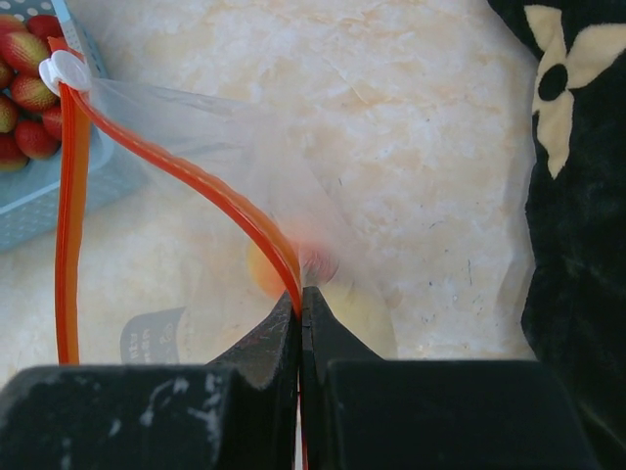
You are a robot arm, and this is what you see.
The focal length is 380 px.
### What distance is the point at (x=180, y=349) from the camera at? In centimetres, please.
36.9

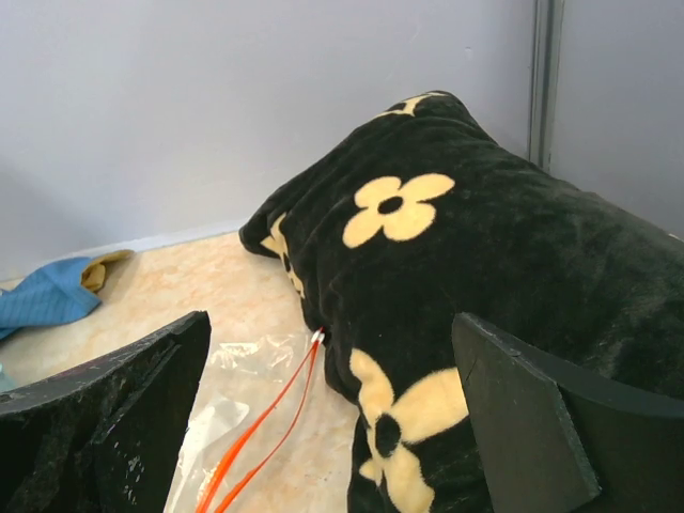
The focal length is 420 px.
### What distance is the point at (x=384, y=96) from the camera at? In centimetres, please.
69.5

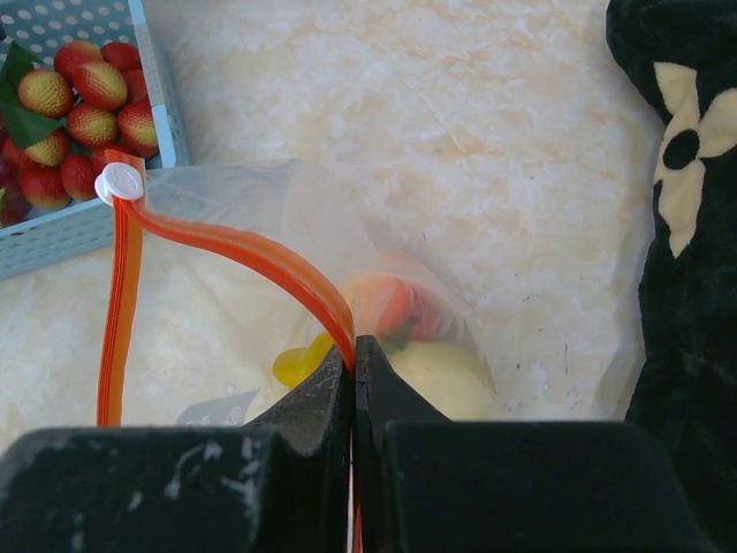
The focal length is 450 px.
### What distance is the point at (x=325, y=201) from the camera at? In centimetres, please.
40.2

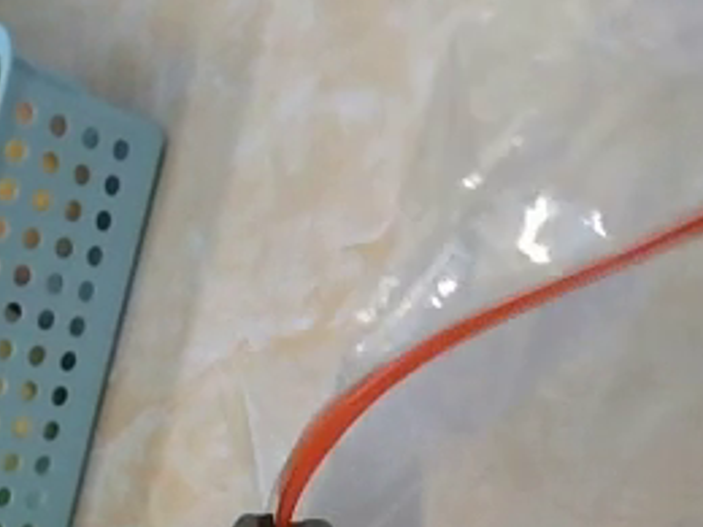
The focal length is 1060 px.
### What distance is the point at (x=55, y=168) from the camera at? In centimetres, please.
41.4

